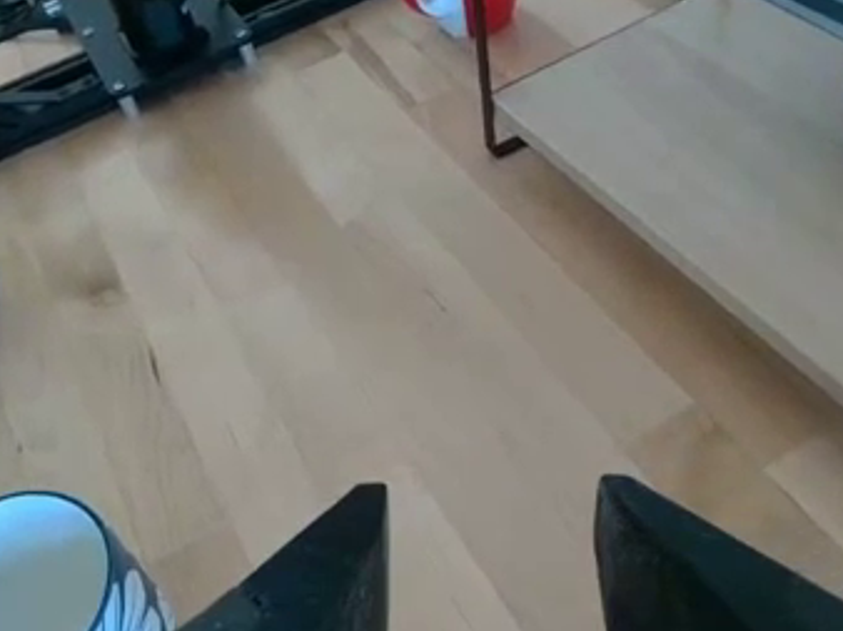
Relative to the gripper, the blue-and-white flowered mug at (26,604) is on the left.
Moving straight along its axis, the tool tip reaches the level of the blue-and-white flowered mug at (26,604) after 15.3 cm.
